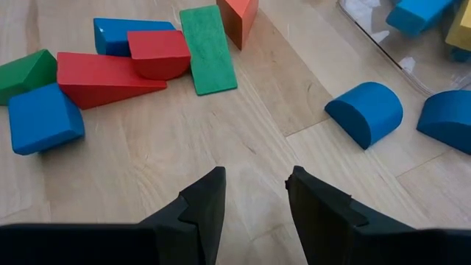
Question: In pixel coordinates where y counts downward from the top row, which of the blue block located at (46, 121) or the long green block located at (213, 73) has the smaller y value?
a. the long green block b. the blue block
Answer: a

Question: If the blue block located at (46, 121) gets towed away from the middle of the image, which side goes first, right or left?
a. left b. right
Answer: a

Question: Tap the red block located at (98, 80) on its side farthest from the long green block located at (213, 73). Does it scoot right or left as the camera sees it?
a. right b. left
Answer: a

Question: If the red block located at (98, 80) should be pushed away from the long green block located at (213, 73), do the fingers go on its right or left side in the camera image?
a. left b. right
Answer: b

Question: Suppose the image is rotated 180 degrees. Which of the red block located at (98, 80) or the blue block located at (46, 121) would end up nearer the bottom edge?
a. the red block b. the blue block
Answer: a

